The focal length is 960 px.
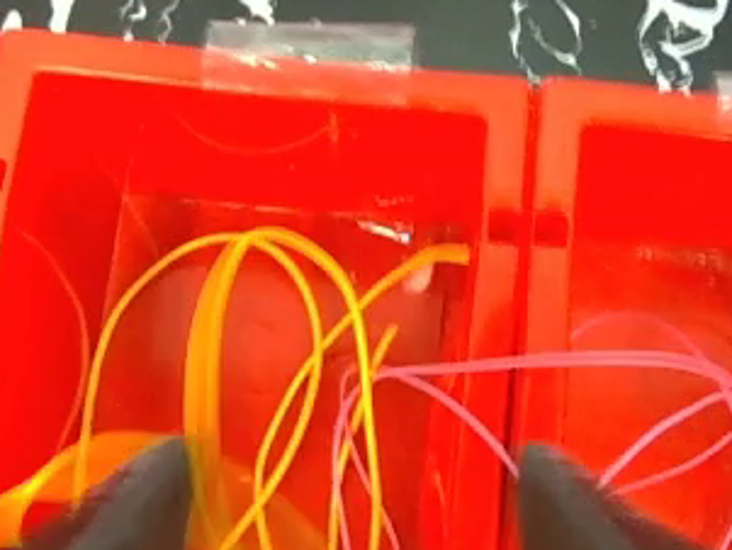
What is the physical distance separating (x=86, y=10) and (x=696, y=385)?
0.218 m

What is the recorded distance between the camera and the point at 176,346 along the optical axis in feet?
0.894

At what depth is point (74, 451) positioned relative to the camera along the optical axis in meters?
0.252

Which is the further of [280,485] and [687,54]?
[687,54]

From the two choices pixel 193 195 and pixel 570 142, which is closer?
pixel 570 142

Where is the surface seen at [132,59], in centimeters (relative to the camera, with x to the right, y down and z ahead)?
(-5.1, -4.7, 21.2)

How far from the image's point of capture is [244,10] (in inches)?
11.96

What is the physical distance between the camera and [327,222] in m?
0.281

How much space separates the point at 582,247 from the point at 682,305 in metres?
0.033

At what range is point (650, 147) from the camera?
0.215 meters

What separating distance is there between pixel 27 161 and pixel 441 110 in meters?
0.091

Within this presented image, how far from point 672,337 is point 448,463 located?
104 mm

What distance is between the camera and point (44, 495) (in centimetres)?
23.5

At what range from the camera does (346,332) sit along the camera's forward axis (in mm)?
273

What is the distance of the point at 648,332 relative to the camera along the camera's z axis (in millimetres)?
274

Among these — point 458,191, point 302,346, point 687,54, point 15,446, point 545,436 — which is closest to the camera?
point 545,436

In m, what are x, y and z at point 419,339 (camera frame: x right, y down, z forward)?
(0.015, 0.019, 0.274)

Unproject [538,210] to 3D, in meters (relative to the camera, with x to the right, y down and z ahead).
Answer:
(0.036, -0.013, 0.203)

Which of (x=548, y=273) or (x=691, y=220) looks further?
(x=691, y=220)

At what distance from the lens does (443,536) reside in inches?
7.75

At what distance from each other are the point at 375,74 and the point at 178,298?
0.100 metres

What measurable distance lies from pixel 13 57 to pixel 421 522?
150 millimetres

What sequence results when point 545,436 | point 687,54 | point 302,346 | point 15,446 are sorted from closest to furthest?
point 545,436 → point 15,446 → point 302,346 → point 687,54
